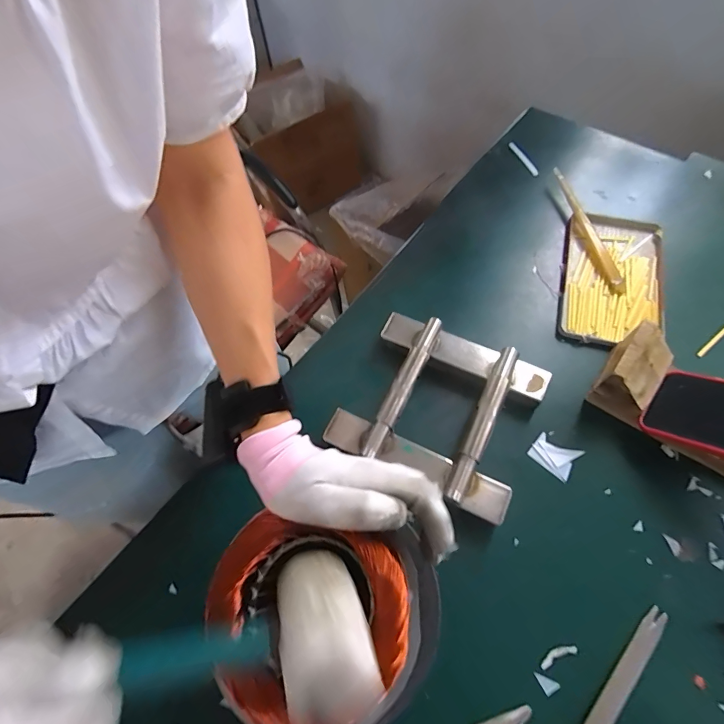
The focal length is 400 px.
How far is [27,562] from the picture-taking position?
3.561 ft

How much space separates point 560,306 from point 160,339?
46.0 centimetres

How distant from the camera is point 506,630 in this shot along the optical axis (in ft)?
1.212

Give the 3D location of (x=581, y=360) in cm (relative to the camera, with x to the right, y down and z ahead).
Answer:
(26.4, -0.2, 48.1)

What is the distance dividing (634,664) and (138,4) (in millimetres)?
557

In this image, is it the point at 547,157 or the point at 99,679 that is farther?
the point at 547,157

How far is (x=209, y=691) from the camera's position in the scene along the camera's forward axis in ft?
1.179

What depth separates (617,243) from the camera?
1.781 feet

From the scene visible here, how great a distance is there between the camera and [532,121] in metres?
0.655

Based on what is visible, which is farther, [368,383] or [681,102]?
[681,102]

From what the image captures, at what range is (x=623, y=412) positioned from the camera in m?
0.429

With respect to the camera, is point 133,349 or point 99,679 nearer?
point 99,679

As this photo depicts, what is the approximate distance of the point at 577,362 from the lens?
481 mm

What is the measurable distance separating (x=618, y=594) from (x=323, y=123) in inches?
58.19

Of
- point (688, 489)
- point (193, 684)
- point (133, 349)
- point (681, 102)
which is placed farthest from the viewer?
point (681, 102)

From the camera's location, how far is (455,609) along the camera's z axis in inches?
15.06

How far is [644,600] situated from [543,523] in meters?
0.102

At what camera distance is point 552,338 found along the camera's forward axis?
49.3 cm

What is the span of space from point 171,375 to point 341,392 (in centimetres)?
18.9

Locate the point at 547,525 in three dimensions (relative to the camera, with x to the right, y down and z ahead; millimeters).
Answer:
(184, 163, 398)

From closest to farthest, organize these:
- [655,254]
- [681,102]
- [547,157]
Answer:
[655,254] → [547,157] → [681,102]

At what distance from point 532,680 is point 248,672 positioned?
25.5 cm

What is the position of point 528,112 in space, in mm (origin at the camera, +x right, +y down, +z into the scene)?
(279, -417, 668)
